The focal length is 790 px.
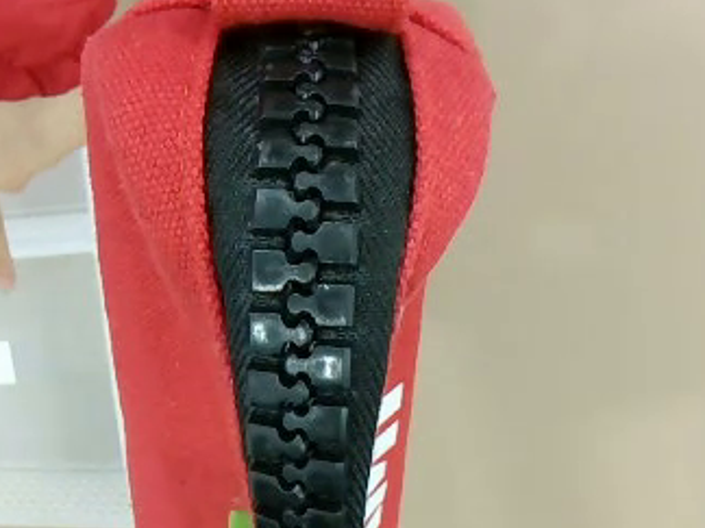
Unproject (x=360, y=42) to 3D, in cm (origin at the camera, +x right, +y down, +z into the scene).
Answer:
(0.1, -2.9, 10.1)

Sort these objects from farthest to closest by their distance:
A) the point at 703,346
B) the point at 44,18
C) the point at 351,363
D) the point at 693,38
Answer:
the point at 703,346 → the point at 693,38 → the point at 44,18 → the point at 351,363

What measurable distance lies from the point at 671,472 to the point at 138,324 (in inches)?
22.63

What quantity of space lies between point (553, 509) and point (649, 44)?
0.367 meters

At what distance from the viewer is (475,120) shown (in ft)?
0.358

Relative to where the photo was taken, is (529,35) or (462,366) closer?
(529,35)

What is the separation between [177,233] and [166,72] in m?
0.021

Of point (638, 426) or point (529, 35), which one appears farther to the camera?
point (638, 426)

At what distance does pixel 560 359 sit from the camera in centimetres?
57.8

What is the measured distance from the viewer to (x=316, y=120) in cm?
9.3

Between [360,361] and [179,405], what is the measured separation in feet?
0.189

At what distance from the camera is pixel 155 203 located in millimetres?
96

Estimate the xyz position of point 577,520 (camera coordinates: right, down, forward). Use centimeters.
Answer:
(18.8, 20.7, 60.6)

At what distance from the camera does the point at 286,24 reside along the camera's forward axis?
10.1 centimetres

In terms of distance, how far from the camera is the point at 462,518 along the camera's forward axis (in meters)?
0.607

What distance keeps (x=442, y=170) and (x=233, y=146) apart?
2.7 cm

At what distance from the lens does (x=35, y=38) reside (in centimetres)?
30.6

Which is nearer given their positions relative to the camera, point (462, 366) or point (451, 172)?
point (451, 172)

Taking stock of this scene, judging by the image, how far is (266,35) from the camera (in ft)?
0.329

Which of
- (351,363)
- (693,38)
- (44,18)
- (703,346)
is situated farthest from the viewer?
(703,346)

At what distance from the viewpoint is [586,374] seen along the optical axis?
0.580 metres

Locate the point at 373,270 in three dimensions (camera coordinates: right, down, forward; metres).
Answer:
(0.002, 0.001, 0.091)

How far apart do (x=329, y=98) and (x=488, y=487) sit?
55.5cm
